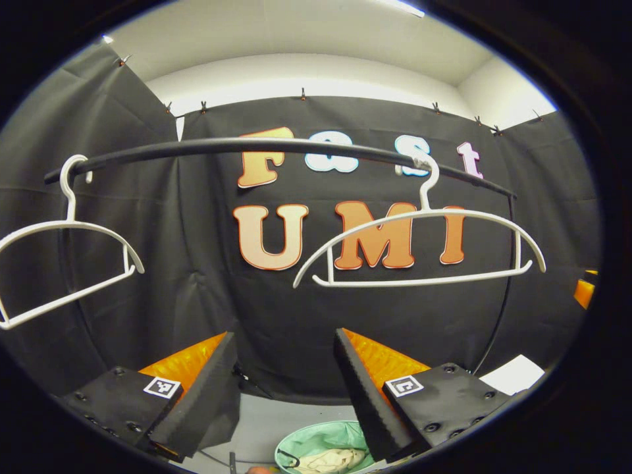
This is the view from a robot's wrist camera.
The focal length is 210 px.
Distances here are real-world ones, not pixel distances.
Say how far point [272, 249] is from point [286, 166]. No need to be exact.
around 41 cm
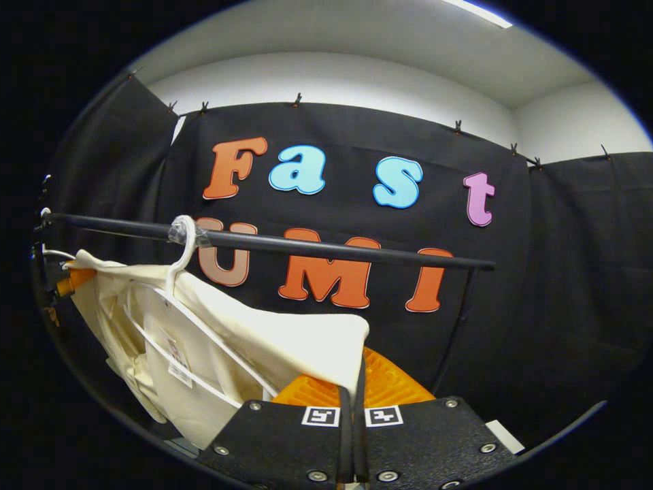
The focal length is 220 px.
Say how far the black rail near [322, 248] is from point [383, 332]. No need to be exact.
around 74 cm
